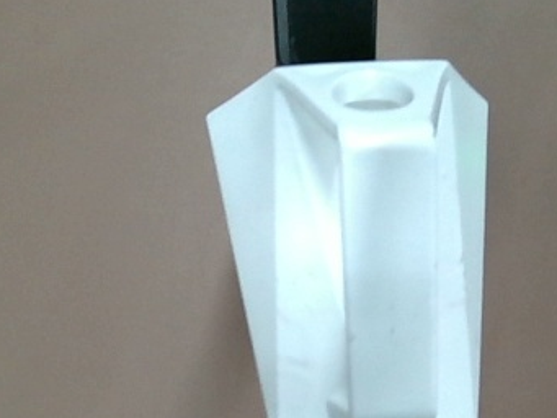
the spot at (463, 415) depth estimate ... 0.175 meters
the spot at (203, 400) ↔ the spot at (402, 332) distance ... 0.420 meters
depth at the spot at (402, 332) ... 0.162 meters
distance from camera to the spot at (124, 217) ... 0.604 meters
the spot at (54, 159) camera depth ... 0.625 meters
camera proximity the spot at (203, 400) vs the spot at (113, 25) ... the spot at (203, 400)
